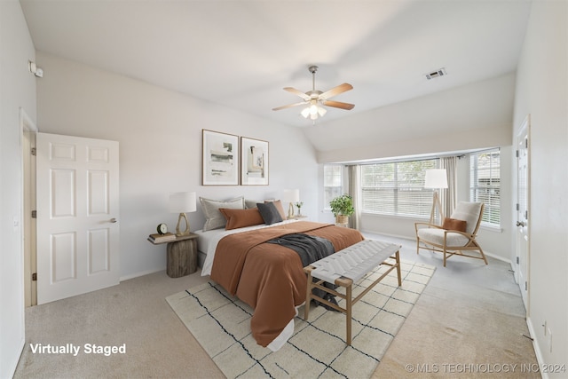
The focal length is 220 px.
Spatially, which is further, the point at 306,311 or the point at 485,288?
the point at 485,288

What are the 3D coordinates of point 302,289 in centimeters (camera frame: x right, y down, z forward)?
(19, 105, 227)

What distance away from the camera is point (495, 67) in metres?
2.89

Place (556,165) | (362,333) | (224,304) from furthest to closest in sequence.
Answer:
(224,304) > (362,333) > (556,165)

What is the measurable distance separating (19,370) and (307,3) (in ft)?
12.2

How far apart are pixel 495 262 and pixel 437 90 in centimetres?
313

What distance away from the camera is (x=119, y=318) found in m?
2.27

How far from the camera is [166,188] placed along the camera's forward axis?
3.56 meters

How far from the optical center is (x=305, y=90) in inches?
142

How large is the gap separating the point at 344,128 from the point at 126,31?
14.3 feet

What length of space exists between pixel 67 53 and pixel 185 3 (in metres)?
1.91

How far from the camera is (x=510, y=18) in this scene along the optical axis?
6.70 feet

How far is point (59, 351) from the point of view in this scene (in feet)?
6.02

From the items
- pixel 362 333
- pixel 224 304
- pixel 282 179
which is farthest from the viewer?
pixel 282 179

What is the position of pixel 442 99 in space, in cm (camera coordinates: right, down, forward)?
(275, -156, 377)

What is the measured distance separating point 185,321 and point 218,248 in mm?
900

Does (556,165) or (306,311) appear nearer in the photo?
(556,165)

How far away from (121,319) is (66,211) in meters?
1.52

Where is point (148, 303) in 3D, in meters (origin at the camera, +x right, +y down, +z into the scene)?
(-1.59, 1.34, 2.55)

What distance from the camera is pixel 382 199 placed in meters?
6.19

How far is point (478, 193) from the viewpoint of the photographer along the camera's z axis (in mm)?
4527

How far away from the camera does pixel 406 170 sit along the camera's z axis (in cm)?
572

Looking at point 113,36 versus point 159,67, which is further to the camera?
point 159,67
